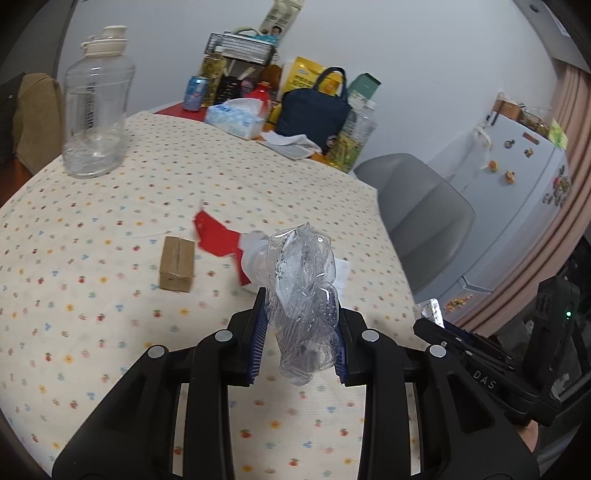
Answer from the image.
If I'm looking through this camera, how far away is the dotted tablecloth at (x=111, y=222) in metres?
=> The dotted tablecloth at (x=111, y=222) appears at a camera distance of 0.202 m.
Please report the distance between the lens and the torn red wrapper. Use metres.
=> The range from the camera to the torn red wrapper is 0.254 m.
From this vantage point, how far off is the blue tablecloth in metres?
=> I can't answer that: there isn't a blue tablecloth in the photo.
